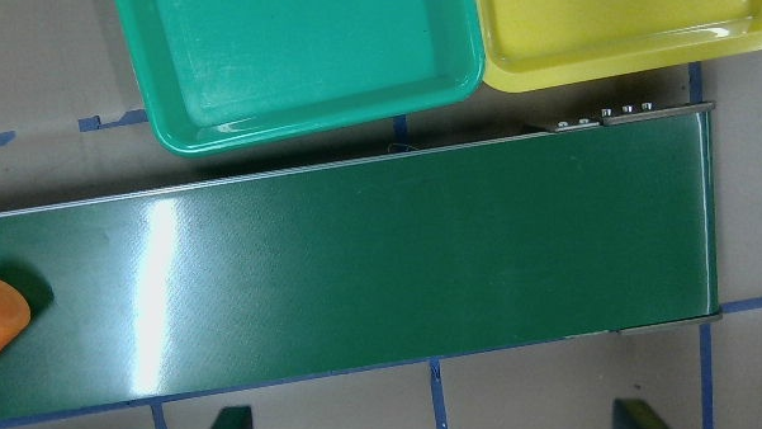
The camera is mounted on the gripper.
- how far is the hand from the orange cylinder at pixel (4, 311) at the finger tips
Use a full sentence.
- Right now, the orange cylinder at pixel (4, 311) is 14.1 in from the gripper tips.
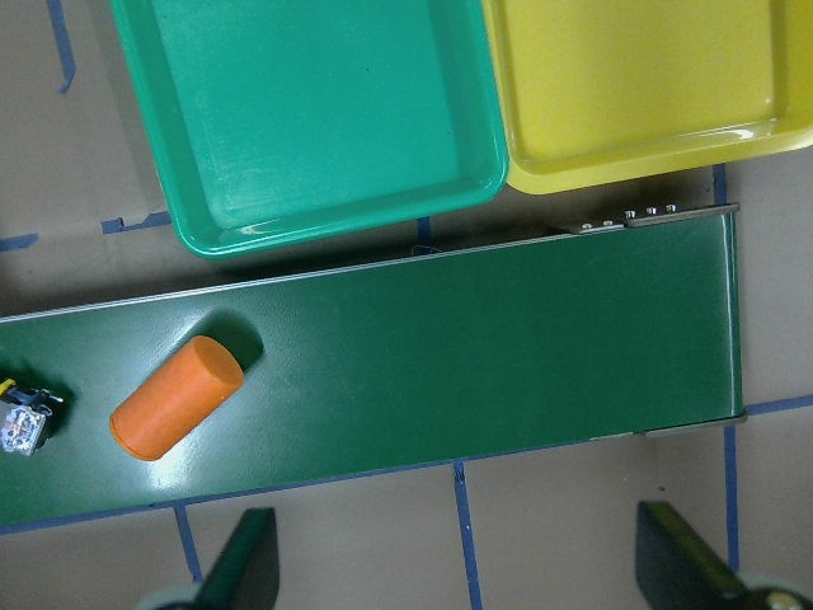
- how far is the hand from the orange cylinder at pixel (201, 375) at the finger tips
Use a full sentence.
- Right now, the orange cylinder at pixel (201, 375) is 10.5 in from the gripper tips.
